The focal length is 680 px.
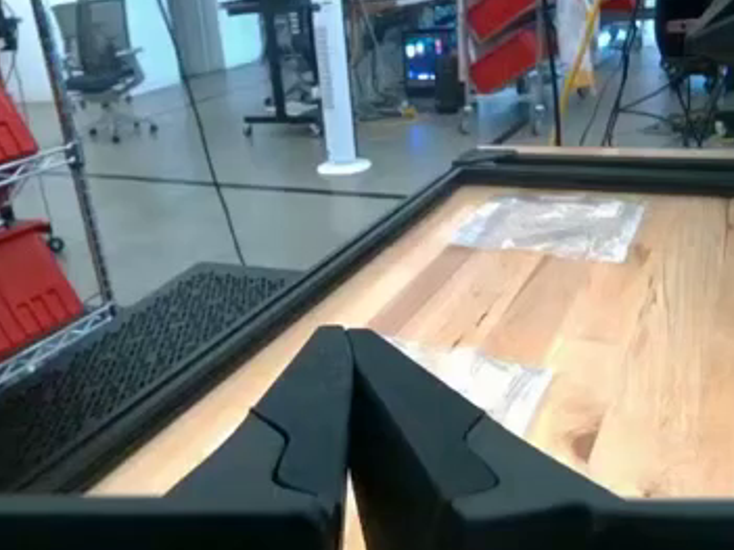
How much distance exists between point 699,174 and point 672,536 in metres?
0.76

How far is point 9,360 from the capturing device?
1.17 m

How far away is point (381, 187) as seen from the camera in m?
3.31

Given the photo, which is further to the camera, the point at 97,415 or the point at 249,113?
the point at 249,113

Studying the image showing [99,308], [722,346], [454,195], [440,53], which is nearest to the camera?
[722,346]

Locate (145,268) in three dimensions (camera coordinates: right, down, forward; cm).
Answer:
(-88.7, -2.5, 262.7)

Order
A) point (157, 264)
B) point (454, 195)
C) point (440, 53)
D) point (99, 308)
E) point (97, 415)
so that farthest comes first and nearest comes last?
1. point (440, 53)
2. point (157, 264)
3. point (99, 308)
4. point (454, 195)
5. point (97, 415)

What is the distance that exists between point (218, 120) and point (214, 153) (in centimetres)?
76.7

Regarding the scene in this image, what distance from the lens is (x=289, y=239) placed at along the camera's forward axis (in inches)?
109.49

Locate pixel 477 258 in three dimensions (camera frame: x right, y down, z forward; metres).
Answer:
(0.094, -0.015, 0.607)

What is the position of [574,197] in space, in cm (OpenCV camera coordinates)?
(21.2, -8.1, 72.9)

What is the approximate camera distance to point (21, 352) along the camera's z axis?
1.19 meters

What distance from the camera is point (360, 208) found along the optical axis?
3070 mm

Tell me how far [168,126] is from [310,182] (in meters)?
1.99

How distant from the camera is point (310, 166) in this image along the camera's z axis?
379.9 centimetres

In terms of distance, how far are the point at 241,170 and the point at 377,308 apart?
135.97 inches

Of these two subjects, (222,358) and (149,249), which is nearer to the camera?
(222,358)

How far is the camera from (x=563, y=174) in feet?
2.50

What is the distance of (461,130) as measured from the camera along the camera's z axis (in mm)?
4215

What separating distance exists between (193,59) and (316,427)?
5.66 meters

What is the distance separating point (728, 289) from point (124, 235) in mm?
2874

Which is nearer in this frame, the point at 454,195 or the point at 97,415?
the point at 97,415

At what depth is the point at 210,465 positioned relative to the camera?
62mm
